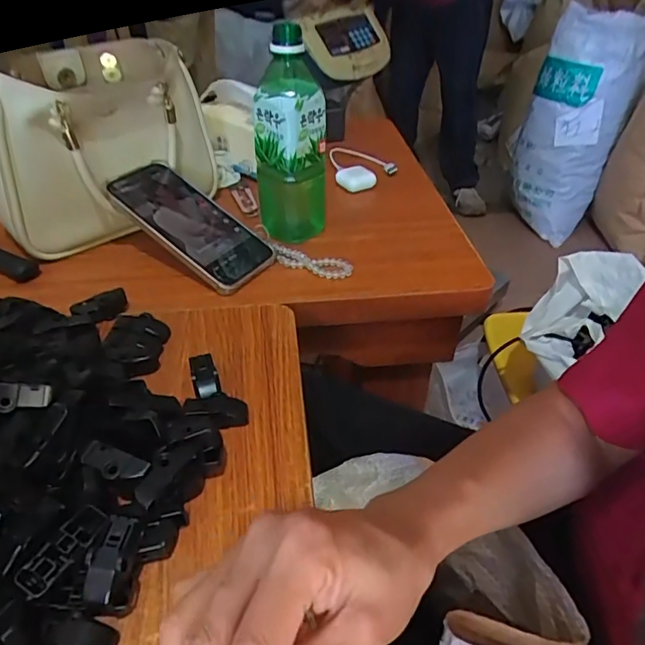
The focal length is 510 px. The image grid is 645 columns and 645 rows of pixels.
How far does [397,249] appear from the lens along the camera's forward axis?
54.6cm

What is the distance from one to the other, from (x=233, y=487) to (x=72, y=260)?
0.321m

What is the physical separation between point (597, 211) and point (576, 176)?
0.122m

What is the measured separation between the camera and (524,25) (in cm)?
229.5

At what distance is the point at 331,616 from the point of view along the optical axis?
19.4 cm

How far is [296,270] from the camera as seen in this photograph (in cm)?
51.6

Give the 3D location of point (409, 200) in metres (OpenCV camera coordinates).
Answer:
(0.105, -0.148, 0.627)

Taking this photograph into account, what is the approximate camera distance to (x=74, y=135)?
1.515ft

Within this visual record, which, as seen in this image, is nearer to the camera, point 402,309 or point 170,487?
point 170,487

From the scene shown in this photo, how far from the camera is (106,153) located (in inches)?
19.88

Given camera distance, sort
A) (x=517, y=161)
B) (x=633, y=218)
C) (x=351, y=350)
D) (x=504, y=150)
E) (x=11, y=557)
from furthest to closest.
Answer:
(x=504, y=150) → (x=517, y=161) → (x=633, y=218) → (x=351, y=350) → (x=11, y=557)

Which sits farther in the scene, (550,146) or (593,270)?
(550,146)

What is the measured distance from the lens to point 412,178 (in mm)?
664

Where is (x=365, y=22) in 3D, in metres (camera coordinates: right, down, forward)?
(0.093, -0.640, 1.100)

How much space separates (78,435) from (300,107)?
0.328 metres

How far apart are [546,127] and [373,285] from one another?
1.236m

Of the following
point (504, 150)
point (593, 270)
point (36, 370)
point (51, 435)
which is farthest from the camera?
point (504, 150)

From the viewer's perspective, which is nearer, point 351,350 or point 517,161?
point 351,350

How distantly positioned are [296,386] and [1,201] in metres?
0.346

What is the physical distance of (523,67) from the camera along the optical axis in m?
1.992

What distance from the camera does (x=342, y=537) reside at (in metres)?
0.196

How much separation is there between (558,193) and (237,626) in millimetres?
1634

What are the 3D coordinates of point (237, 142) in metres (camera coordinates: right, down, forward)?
(-0.109, -0.229, 0.657)
